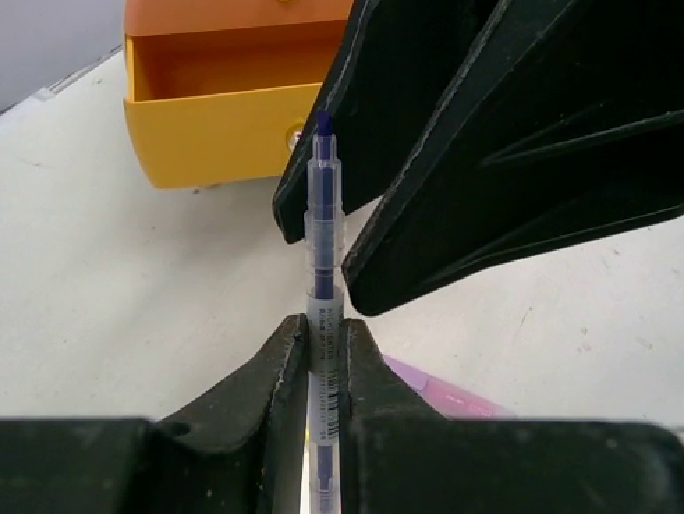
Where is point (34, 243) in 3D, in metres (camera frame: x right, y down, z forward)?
(-0.275, -0.012, 0.488)

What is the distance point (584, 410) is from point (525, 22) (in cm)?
40.2

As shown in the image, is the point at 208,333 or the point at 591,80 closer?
the point at 591,80

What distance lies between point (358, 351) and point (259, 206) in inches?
16.74

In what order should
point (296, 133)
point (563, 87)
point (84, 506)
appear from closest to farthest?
point (84, 506) → point (563, 87) → point (296, 133)

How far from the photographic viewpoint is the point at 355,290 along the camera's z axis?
4.32 inches

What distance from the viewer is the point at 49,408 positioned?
1.322 ft

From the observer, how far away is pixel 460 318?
467 millimetres

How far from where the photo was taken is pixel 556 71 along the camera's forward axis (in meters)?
0.100

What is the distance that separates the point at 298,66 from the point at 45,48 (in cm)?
34.0

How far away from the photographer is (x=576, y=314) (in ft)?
1.562

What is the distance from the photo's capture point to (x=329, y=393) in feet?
0.452

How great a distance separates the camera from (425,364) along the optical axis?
1.446 feet

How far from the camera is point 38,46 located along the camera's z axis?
0.607 meters

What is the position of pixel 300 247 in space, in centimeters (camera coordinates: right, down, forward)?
(-3.8, -0.9, 50.1)

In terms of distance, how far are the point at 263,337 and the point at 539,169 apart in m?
0.360

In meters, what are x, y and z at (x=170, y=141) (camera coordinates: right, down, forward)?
(-0.115, -0.078, 0.371)

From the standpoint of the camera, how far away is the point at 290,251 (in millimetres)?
498

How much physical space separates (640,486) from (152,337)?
44.7 centimetres

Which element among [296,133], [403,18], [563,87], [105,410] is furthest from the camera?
[105,410]

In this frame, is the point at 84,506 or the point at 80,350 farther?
the point at 80,350

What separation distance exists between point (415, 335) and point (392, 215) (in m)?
0.361

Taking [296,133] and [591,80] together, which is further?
[296,133]
